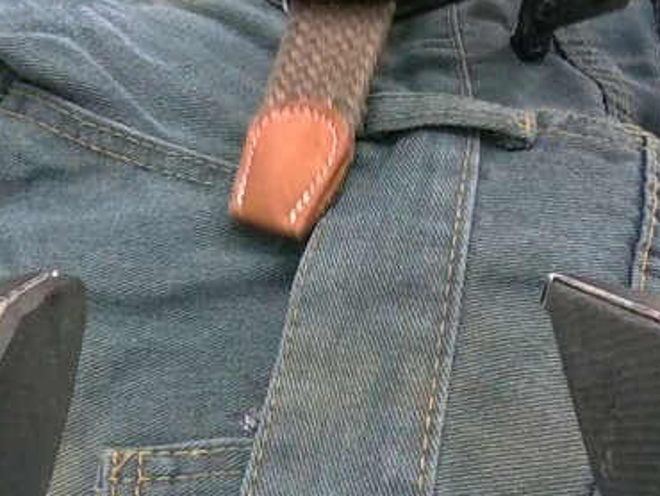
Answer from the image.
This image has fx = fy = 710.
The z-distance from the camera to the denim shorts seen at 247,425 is 17.7 centimetres.
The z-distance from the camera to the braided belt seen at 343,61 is 20.5 centimetres.
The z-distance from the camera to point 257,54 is 23.6 centimetres.
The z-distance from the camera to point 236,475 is 16.7 centimetres.
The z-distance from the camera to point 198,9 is 24.4 centimetres.
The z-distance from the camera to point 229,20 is 24.2 centimetres.
